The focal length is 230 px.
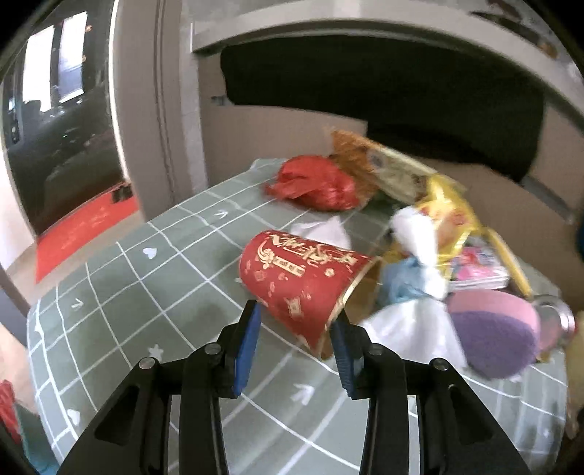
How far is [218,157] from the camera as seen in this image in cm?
60.5

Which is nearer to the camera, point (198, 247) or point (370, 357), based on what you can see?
point (370, 357)

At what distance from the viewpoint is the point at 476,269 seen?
0.170m

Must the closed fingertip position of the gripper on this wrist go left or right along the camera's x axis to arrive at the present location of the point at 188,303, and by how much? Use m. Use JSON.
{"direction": "left", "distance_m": 0.084}

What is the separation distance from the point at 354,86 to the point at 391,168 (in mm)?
198

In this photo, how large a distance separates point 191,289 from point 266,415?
118 millimetres

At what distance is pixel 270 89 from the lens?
382mm

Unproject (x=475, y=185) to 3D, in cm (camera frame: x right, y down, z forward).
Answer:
(29.1, -9.7, 26.0)

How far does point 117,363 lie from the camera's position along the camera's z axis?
0.364 ft

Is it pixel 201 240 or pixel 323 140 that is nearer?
pixel 201 240

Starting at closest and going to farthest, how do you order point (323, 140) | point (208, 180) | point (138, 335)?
point (138, 335), point (323, 140), point (208, 180)

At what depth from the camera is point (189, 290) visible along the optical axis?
0.175 meters

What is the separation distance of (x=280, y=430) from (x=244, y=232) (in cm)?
19.2

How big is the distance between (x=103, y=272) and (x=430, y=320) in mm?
293

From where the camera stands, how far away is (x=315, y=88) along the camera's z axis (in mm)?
330

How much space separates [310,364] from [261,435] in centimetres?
5.9

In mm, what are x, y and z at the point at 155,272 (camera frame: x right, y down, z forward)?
(-130, 24, 184)

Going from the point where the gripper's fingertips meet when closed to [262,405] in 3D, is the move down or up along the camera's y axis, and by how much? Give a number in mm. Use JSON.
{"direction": "down", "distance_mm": 62}

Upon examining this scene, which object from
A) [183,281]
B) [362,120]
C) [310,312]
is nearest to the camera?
[310,312]

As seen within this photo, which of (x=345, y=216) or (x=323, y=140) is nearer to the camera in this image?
(x=345, y=216)

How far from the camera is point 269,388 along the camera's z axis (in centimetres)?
12.1

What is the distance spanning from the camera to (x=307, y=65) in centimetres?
30.5

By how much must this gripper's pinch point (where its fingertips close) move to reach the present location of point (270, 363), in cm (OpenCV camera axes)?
(-1.4, 4.3, 0.5)

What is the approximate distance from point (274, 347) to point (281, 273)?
5.7 centimetres

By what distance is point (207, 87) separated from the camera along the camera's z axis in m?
0.480

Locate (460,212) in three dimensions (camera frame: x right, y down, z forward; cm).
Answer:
(16.4, -3.4, 17.2)

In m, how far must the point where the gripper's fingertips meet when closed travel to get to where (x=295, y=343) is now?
0.038
